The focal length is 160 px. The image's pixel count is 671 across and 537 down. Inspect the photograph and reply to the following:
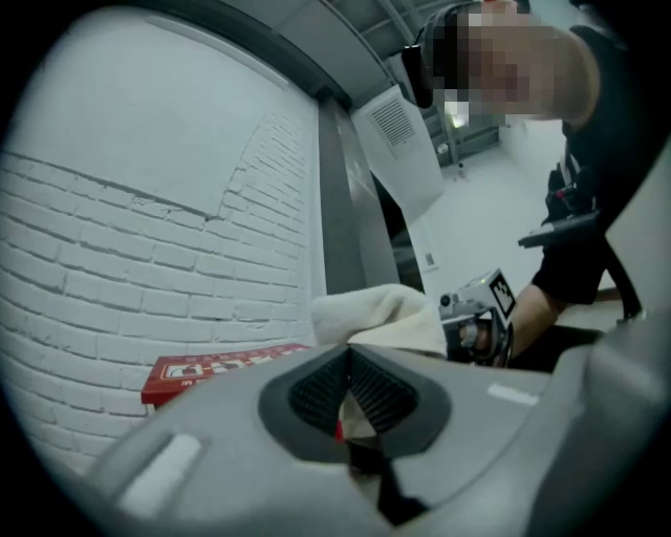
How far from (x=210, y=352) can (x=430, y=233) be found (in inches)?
125.24

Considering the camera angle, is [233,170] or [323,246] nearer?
[233,170]

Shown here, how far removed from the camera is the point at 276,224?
61.1cm

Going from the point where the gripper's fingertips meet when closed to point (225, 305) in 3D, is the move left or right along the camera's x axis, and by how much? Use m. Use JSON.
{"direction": "left", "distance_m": 0.337}

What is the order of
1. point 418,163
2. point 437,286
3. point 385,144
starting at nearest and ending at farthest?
point 385,144 → point 418,163 → point 437,286

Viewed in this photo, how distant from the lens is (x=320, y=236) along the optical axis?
0.757m

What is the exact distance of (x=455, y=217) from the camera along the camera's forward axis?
93.66 inches

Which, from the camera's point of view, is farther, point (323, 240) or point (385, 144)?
point (385, 144)

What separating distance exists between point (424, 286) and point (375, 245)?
2.323 metres

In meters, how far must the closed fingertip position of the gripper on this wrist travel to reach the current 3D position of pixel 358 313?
0.023

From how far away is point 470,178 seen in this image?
224.1 cm

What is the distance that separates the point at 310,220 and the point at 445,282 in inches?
100.28

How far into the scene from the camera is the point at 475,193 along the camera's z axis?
2.172 metres

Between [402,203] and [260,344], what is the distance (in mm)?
3226

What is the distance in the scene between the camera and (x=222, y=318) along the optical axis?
0.375m

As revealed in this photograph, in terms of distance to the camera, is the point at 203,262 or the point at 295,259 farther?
the point at 295,259

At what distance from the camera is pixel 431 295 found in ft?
8.204

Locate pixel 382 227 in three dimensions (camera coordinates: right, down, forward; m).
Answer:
(0.251, -0.235, 0.910)

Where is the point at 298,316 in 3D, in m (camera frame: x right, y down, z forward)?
(-0.158, 0.190, 0.575)

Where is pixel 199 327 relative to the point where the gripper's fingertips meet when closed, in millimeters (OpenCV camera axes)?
(-376, 108, 210)

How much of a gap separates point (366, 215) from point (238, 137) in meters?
0.725

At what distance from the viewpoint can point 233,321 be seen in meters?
0.395

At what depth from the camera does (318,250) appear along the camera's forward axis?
72.7 cm

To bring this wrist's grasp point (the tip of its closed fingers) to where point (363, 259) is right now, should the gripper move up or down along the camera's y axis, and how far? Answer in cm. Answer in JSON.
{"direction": "up", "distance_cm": 8.0}

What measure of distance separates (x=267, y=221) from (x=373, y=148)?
2.004 metres

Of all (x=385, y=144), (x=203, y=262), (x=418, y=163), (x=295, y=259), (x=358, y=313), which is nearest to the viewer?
(x=358, y=313)

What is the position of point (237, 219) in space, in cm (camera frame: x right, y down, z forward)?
(-35.8, -16.3, 48.5)
